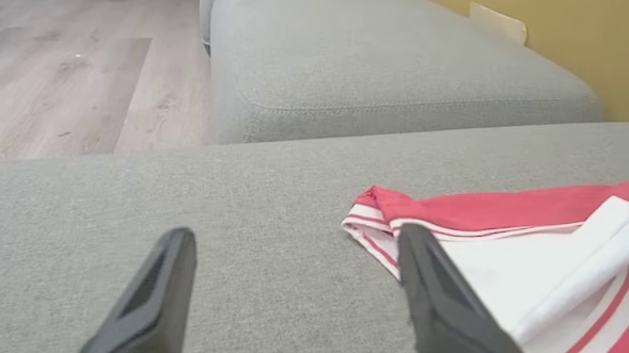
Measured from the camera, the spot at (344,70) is 0.753 meters away.
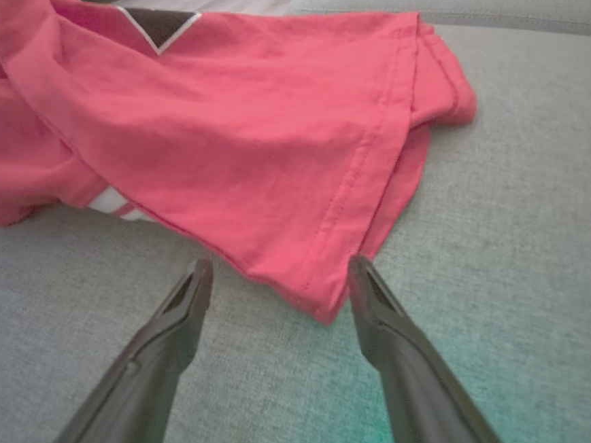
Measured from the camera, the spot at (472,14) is 0.485 meters away.
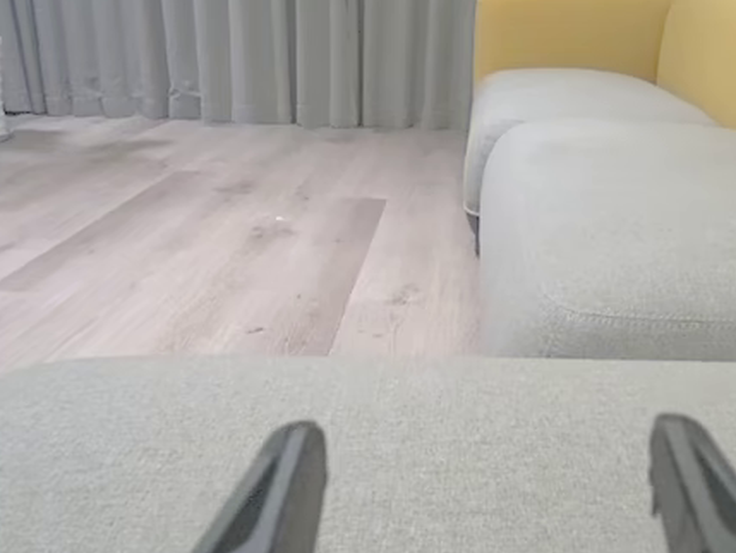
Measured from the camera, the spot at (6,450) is 0.440 meters away.
